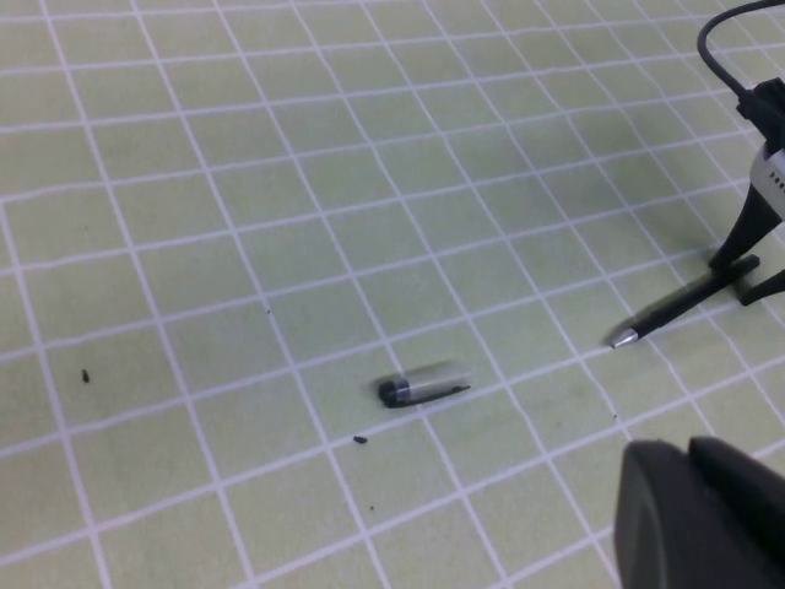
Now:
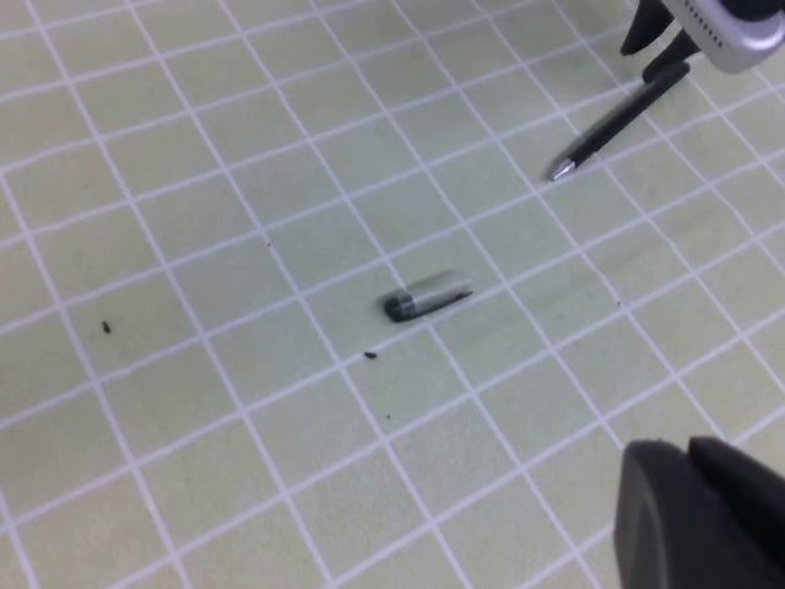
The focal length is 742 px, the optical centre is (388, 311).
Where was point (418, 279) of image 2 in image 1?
[417, 366]
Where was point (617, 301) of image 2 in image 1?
[614, 415]
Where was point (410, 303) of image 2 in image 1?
[406, 390]
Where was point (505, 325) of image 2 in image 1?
[501, 426]
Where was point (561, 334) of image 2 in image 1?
[556, 442]
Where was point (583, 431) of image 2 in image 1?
[573, 548]
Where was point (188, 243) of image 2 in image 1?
[185, 300]
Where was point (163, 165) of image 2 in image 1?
[171, 218]
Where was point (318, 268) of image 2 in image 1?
[316, 342]
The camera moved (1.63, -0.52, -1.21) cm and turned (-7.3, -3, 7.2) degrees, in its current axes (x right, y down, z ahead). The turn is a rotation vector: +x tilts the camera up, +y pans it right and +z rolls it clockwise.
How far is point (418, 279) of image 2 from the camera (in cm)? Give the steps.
Same point in image 1: (417, 366)
Lens distortion: small
Without the rotation = (417, 366) rotated by (7.3, 3, -7.2) degrees = (457, 265)
Disparity in x = 457 − 418 = 39 px
Pixels from centre = 457 − 388 = 69 px
Depth = (focal length × move right − pixels from centre × move ahead) / disparity = (742 × 1.63 − 69 × (-1.21)) / 39 = (1209.46 − (-83.49)) / 39 = 1292.95 / 39 = 33.2 cm
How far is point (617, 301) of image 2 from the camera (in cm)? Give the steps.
Same point in image 1: (614, 415)
Lens distortion: small
Without the rotation = (614, 415) rotated by (7.3, 3, -7.2) degrees = (661, 289)
Disparity in x = 661 − 617 = 44 px
Pixels from centre = 661 − 388 = 273 px
Depth = (focal length × move right − pixels from centre × move ahead) / disparity = (742 × 1.63 − 273 × (-1.21)) / 44 = (1209.46 − (-330.33)) / 44 = 1539.79 / 44 = 35.0 cm
